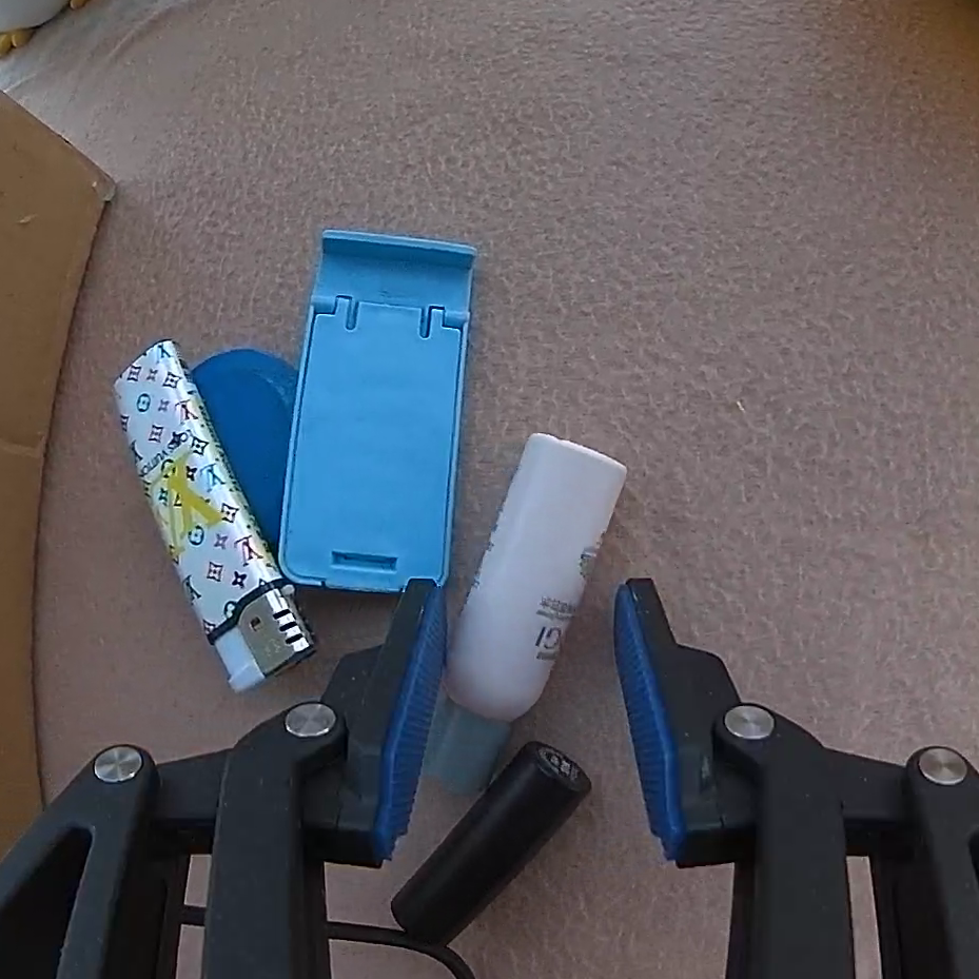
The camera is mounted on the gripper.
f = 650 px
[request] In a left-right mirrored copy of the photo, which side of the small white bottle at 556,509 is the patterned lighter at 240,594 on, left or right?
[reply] Right.
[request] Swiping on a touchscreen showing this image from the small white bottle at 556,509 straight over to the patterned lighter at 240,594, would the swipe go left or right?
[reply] Left.
